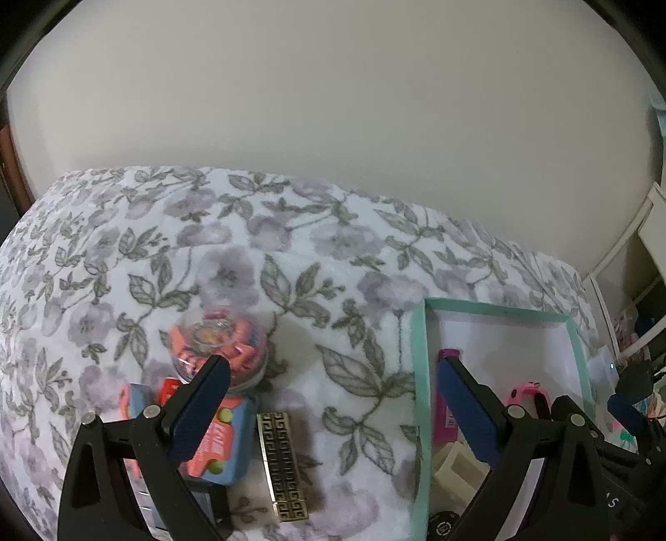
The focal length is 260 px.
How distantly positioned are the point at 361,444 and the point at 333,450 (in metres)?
0.021

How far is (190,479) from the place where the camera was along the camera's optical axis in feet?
0.362

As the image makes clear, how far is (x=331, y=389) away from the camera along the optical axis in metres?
0.178

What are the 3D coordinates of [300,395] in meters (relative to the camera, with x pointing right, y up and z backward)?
(-0.023, -0.079, -0.172)

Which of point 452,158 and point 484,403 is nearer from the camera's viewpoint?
point 484,403

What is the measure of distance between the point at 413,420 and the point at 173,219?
0.330 metres

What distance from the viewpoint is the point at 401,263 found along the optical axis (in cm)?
26.0

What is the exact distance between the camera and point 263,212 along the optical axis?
282mm

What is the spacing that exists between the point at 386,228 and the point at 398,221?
24mm

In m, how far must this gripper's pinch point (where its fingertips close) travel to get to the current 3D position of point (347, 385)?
0.065

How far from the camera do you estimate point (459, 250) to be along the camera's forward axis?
289mm

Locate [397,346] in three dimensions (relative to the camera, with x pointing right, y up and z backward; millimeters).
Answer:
(54, -50, -205)

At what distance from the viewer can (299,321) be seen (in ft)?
0.683

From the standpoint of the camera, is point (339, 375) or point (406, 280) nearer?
point (339, 375)

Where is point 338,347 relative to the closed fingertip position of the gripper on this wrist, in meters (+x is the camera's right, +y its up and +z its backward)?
(0.005, -0.014, -0.068)

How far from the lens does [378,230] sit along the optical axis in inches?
11.25

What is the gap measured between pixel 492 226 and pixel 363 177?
0.213 metres

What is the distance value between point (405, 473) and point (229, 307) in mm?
194

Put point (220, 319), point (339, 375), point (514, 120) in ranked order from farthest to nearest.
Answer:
point (514, 120)
point (339, 375)
point (220, 319)

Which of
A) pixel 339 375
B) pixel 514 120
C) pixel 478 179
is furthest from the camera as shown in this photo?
pixel 478 179

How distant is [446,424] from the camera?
0.157 meters

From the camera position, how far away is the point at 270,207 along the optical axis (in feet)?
0.947

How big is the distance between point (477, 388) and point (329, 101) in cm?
32.5

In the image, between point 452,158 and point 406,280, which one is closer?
point 406,280

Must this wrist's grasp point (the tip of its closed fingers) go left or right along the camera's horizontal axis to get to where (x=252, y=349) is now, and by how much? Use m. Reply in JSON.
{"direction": "left", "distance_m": 0.049}

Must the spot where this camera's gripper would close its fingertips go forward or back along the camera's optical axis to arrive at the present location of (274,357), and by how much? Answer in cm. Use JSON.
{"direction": "forward", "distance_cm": 5.7}

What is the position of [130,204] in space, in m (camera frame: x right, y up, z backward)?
(-0.295, 0.120, -0.274)
